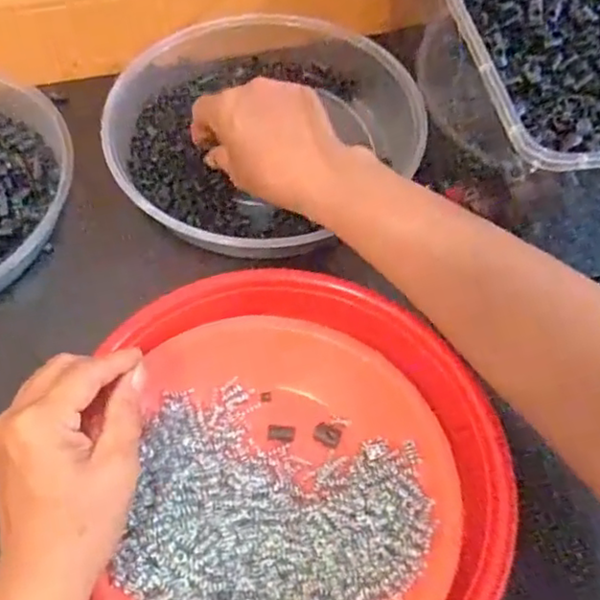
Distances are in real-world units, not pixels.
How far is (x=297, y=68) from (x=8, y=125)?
240 mm

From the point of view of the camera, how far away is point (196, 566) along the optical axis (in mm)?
319

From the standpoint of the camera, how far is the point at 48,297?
16.90 inches

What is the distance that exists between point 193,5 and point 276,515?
0.40 metres

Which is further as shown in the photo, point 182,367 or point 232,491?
point 182,367

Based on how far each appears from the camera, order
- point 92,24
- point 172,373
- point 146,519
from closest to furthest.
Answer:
point 146,519 < point 172,373 < point 92,24

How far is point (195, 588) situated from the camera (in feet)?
1.03

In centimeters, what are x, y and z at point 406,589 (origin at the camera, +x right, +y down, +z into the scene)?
(5.1, 14.0, 32.0)

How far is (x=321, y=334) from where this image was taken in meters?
0.39

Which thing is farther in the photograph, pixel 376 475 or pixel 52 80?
pixel 52 80

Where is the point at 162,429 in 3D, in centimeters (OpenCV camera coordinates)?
(-7.8, 7.4, 36.0)

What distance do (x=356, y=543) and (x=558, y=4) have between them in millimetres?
390

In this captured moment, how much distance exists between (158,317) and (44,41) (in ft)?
0.87

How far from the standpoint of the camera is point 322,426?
0.38 m

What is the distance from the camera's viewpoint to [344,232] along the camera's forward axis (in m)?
0.37

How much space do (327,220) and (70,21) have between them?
0.955 ft

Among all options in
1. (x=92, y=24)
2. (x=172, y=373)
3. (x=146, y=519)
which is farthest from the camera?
(x=92, y=24)

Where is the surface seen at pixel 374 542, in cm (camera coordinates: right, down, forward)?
(3.7, 12.3, 33.3)

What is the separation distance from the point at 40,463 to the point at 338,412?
174 millimetres

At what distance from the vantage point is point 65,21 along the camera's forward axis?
1.620 ft

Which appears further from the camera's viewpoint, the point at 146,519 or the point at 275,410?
the point at 275,410

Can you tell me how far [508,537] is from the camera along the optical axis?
1.096 ft

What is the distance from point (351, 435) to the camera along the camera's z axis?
37.2 centimetres
